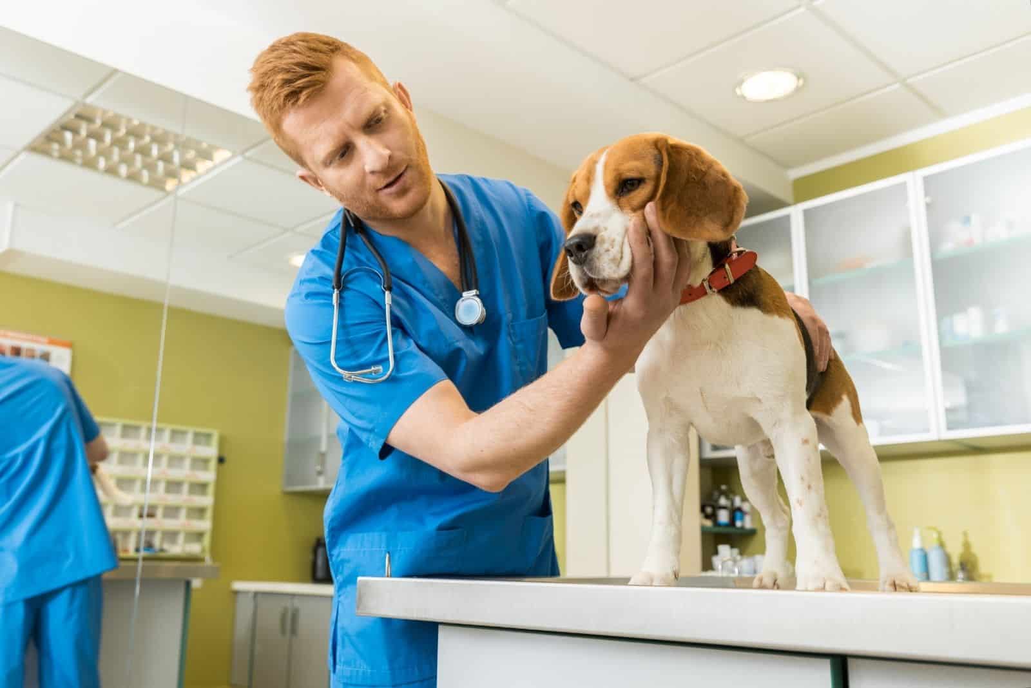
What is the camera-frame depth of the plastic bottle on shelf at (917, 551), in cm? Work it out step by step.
Opposite edges: (915, 527), (920, 582)
True size across the view ~ 20.8 cm
Size in pixels = sqrt((920 - 915)**2 + (582 - 527)**2) = 55 px
Focal length ~ 880 px
Distance from the camera = focal length * true size / size in pixels = 880 * 20.8 / 55 = 332.8 cm
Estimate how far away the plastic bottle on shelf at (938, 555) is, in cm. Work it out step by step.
Opposite edges: (936, 529), (939, 582)
True size across the view ~ 20.1 cm
Size in pixels = sqrt((939 - 936)**2 + (582 - 529)**2) = 53 px
Distance from the camera = focal length * true size / size in pixels = 880 * 20.1 / 53 = 333.7 cm
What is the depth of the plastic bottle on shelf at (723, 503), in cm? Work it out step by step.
Opposite edges: (723, 485), (723, 526)
True size across the view ~ 18.9 cm
Size in pixels = 526 - 485 = 41 px
Distance from the camera = focal length * true size / size in pixels = 880 * 18.9 / 41 = 405.7 cm
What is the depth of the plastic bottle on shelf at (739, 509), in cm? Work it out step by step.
Opposite edges: (739, 495), (738, 528)
True size across the view ~ 15.1 cm
Size in pixels = sqrt((739 - 738)**2 + (528 - 495)**2) = 33 px
Distance from the camera = focal length * true size / size in pixels = 880 * 15.1 / 33 = 402.7 cm
